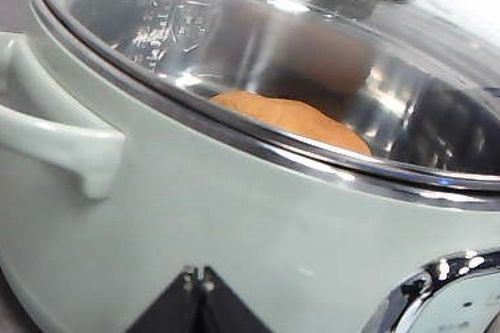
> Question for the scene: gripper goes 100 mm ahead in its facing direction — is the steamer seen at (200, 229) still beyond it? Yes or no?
no
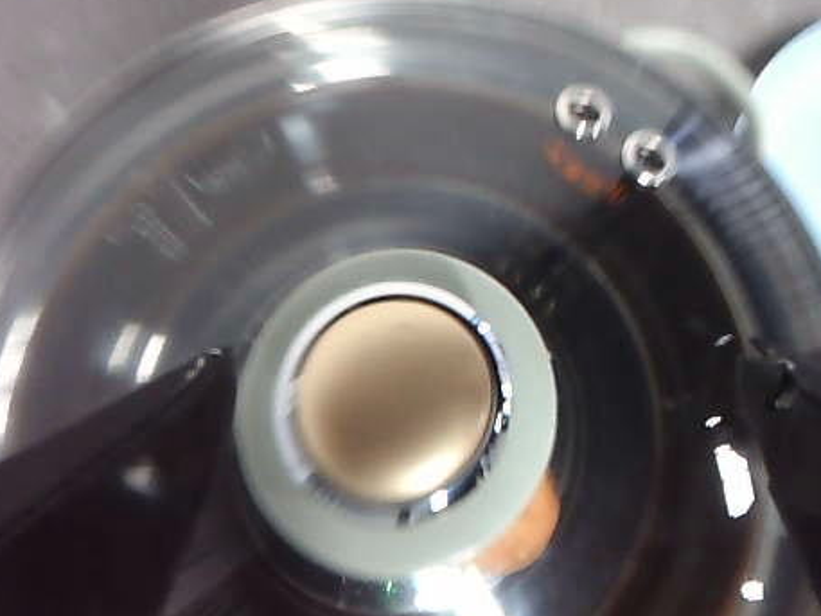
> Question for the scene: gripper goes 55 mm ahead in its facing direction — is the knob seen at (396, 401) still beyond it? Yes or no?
no
